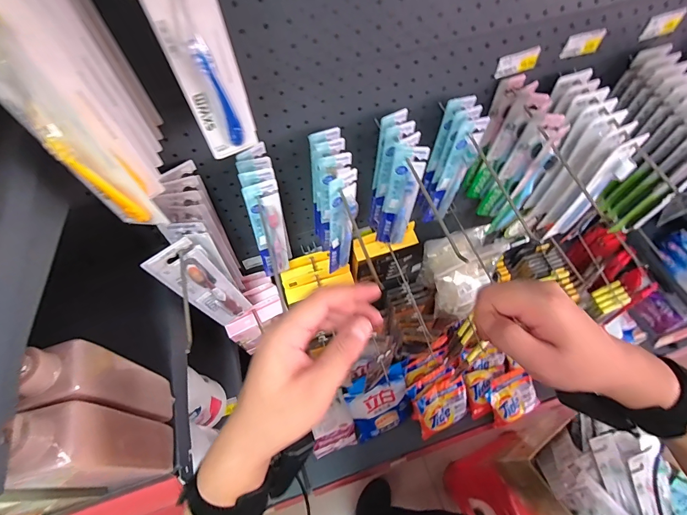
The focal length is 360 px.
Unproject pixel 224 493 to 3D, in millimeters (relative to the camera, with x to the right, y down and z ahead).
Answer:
(-91, 181, 276)

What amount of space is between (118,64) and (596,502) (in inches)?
38.82

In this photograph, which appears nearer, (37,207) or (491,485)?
(37,207)

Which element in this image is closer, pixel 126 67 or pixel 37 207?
pixel 37 207

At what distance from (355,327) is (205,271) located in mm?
290

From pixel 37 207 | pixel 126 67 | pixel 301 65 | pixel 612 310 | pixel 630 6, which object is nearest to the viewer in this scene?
pixel 37 207

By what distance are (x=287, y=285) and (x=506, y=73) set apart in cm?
49.7

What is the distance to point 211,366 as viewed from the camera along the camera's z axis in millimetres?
695

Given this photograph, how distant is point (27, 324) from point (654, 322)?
1.496 metres

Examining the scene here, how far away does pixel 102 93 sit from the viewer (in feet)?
0.962

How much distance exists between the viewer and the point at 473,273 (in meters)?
0.737

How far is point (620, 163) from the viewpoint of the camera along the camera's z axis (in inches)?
20.12

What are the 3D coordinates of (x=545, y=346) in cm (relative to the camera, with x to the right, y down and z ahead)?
(15.5, 6.8, 27.8)

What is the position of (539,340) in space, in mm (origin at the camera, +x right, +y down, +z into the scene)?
(151, 64, 279)

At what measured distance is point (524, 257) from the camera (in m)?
1.022

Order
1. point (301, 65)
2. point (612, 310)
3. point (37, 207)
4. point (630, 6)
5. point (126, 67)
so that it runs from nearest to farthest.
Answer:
point (37, 207) < point (126, 67) < point (301, 65) < point (630, 6) < point (612, 310)

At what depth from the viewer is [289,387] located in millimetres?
257

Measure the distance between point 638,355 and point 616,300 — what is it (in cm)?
83.8

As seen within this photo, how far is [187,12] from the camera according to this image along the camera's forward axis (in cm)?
26.7

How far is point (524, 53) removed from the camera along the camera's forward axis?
0.501 meters

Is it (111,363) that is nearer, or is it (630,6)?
(111,363)

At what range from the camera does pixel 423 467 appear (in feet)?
4.962

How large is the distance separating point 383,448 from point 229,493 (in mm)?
1231
